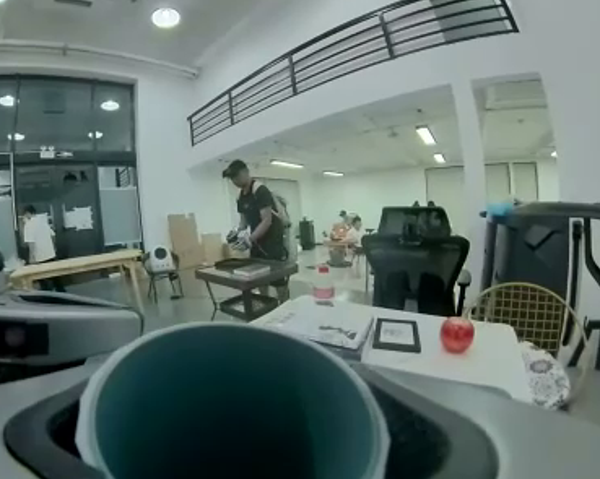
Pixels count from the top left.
The difference in camera distance, the spot at pixel [80, 41] minus the spot at pixel [441, 299], is 1.49 meters.
The difference in camera distance, the spot at pixel [379, 158] minus the spot at pixel [103, 198], is 1.77 meters.
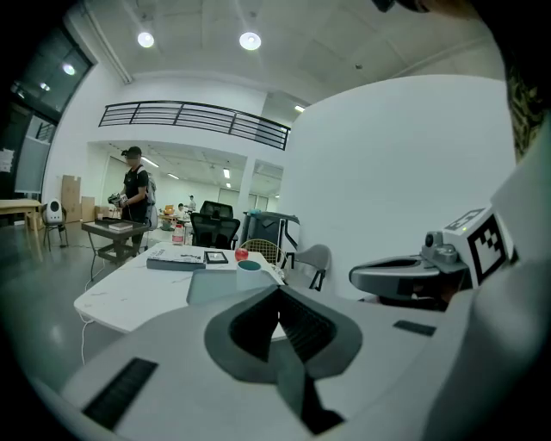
The difference in camera distance, the spot at pixel [357, 114] minus the spot at pixel [223, 257], is 0.54 meters.
The difference in camera distance, the spot at pixel [300, 118] minus the spot at pixel [381, 289], is 2.68 meters.
